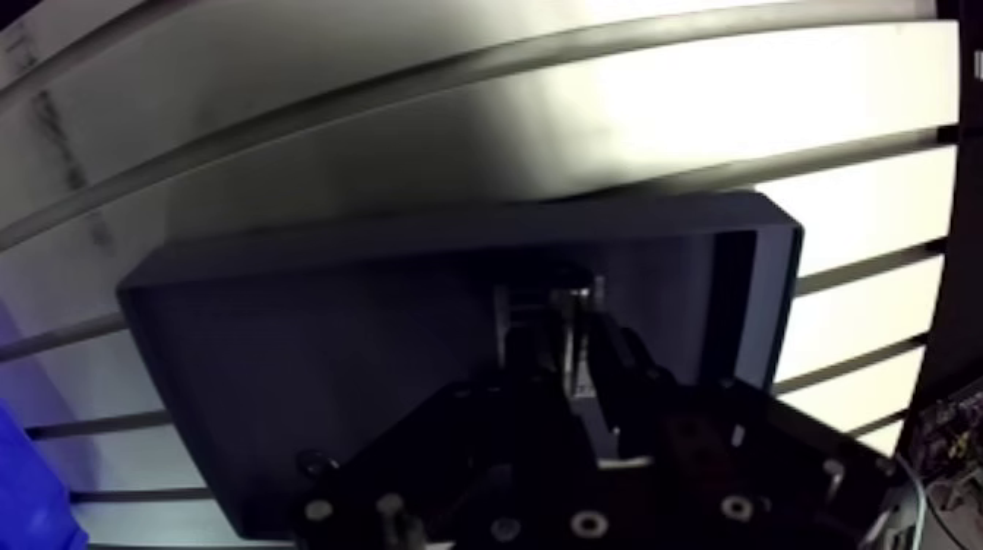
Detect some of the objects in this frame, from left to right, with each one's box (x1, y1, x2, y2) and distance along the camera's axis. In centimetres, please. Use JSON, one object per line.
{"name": "blue plastic object", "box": [0, 405, 88, 550], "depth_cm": 21.5}
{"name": "dark gray tray", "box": [118, 192, 802, 538], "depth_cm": 19.1}

